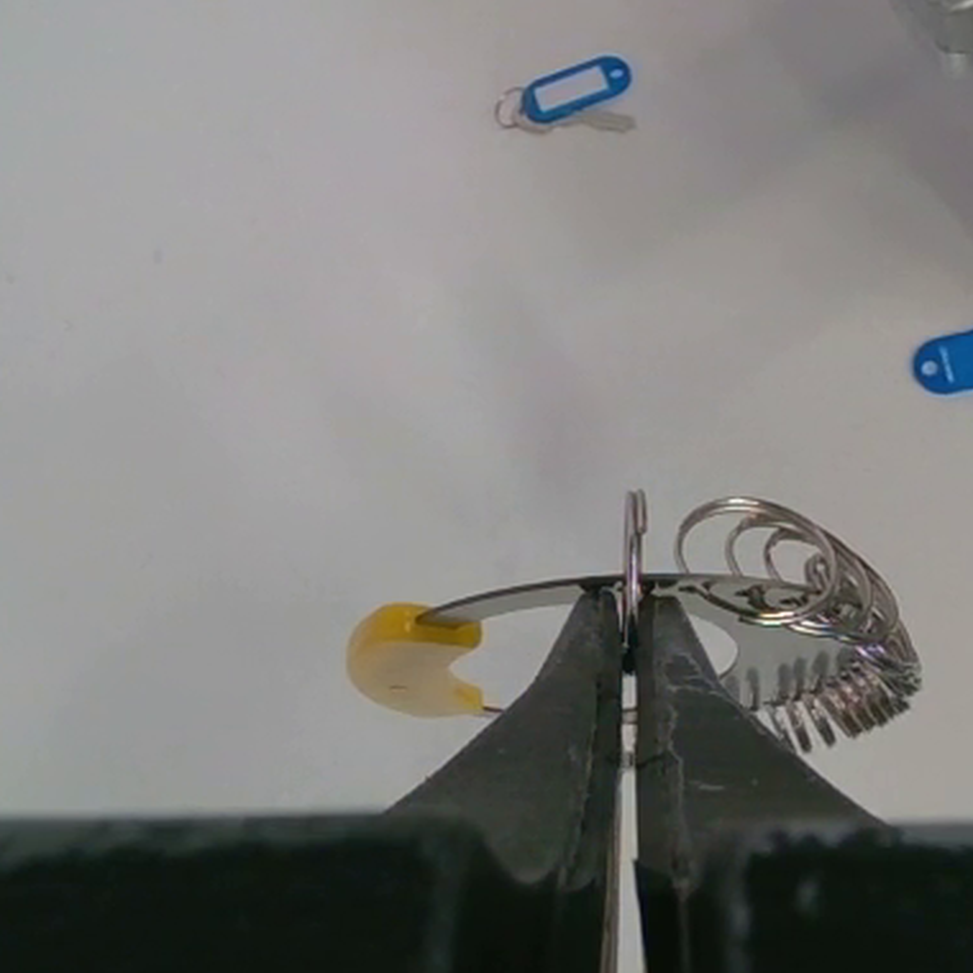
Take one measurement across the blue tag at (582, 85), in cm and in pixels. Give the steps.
Actual size ≈ 4.8 cm
Opposite edges: (524, 110), (628, 66)
Size in pixels = √((628 - 524)² + (110 - 66)²) = 113 px
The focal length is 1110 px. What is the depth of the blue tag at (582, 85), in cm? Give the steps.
Depth = focal length × actual size / size in pixels = 1110 × 4.8 / 113 = 47.2 cm
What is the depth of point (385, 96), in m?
0.491
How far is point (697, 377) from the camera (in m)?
0.412
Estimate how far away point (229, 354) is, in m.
0.455
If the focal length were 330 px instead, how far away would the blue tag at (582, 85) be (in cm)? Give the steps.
Depth = focal length × actual size / size in pixels = 330 × 4.8 / 113 = 14.0 cm
